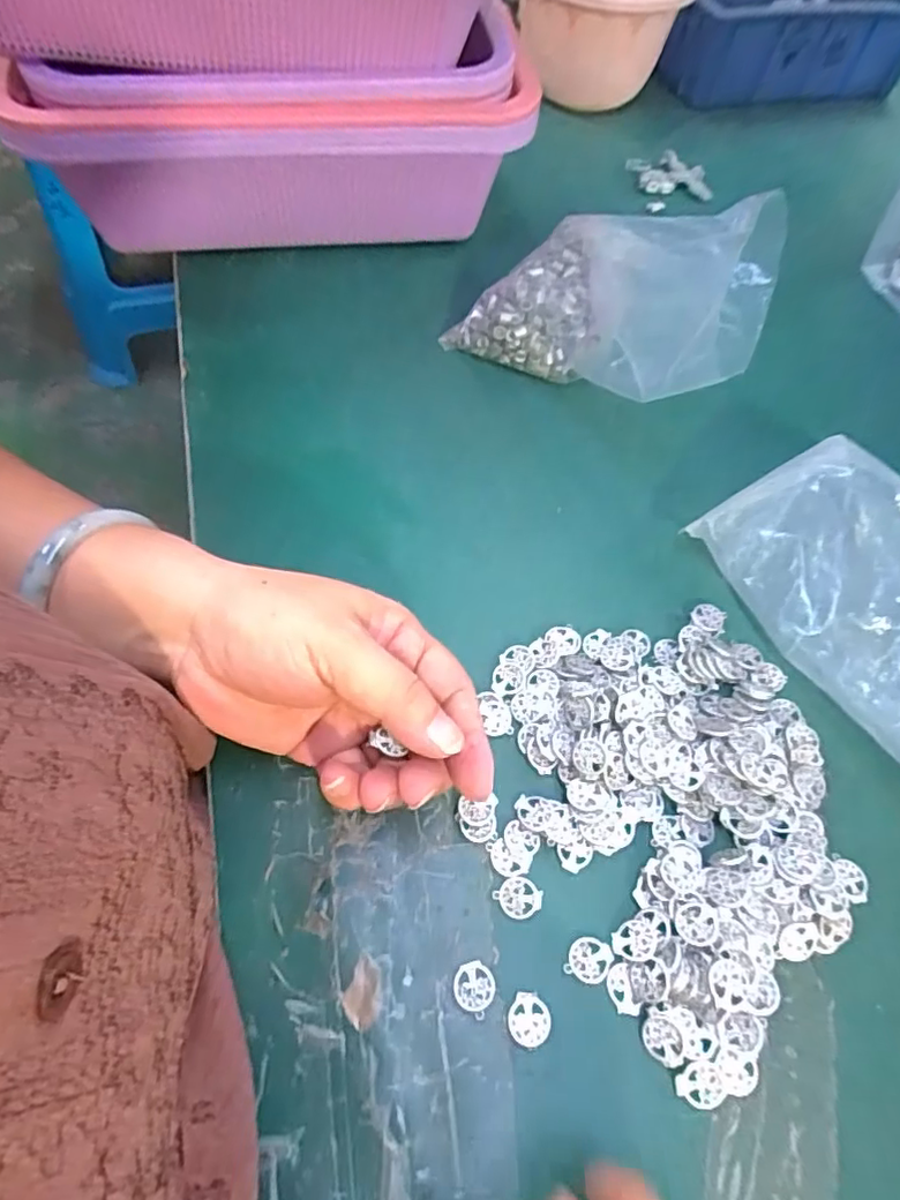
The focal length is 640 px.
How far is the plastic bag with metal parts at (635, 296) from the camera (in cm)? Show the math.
Opposite edges: (439, 338), (773, 296)
Physical size ~ 19.3 cm
Apparent size = sqrt((773 - 439)**2 + (338 - 296)**2) = 337 px
Depth = focal length * physical size / apparent size = 640 * 19.3 / 337 = 36.7 cm
